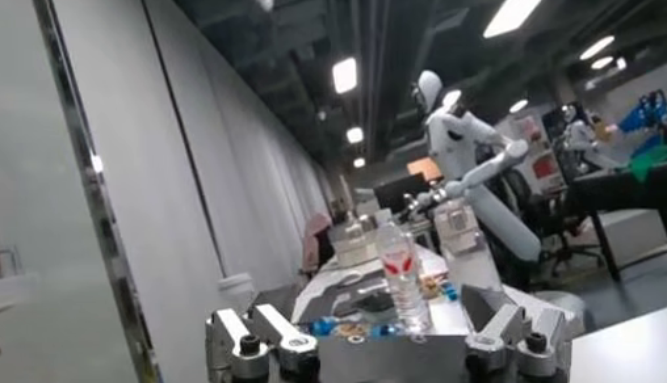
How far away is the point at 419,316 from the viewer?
75.6 centimetres

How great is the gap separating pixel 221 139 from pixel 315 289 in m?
2.568

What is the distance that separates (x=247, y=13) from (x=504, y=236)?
3639mm

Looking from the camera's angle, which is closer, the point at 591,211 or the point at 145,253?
the point at 145,253

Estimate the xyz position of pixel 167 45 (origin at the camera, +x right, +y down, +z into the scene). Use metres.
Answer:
(-1.297, -1.145, 3.436)

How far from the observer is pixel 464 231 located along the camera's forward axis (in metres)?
0.625

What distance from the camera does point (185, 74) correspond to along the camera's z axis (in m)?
3.654

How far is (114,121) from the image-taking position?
2277mm

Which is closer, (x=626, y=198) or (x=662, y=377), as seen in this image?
(x=662, y=377)

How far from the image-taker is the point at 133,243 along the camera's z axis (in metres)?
2.065

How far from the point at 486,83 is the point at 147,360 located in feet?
26.190

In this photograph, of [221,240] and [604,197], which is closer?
[604,197]

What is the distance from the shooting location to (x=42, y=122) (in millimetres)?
797

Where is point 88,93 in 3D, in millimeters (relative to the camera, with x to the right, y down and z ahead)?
(-1182, -472, 2134)

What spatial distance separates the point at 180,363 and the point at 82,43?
1.665 meters

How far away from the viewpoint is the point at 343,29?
17.581 ft

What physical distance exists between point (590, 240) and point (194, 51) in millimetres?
4134

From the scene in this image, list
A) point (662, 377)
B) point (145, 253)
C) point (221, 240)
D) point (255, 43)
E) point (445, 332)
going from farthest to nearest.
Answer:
point (255, 43)
point (221, 240)
point (145, 253)
point (445, 332)
point (662, 377)

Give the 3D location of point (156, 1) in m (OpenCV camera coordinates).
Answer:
(-1.442, -1.551, 3.590)

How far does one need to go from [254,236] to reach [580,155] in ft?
13.712

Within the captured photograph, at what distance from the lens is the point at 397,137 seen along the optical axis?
7323 millimetres

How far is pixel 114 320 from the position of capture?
2.385 feet

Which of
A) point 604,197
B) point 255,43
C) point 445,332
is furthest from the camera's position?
point 255,43
